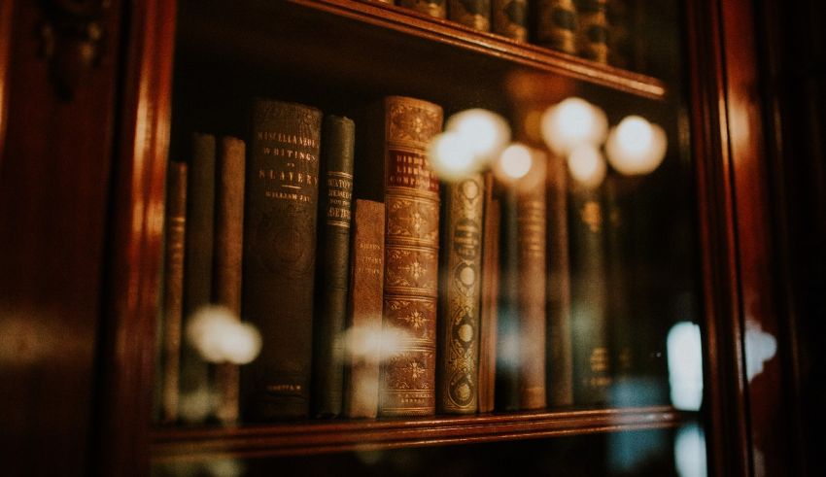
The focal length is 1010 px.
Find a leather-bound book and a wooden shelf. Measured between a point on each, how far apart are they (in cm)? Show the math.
Leather-bound book: pixel (279, 256), depth ≈ 65.5 cm
Wooden shelf: pixel (396, 433), depth ≈ 66.0 cm
Offset across the image ≈ 13.9 cm
Depth offset = 66.0 − 65.5 = 0.5 cm
Total distance = √(offset across the image² + depth offset²) = √(13.9² + 0.5²) = 13.9 cm
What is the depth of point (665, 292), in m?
0.798
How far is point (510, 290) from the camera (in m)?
0.761
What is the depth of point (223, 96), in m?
0.658
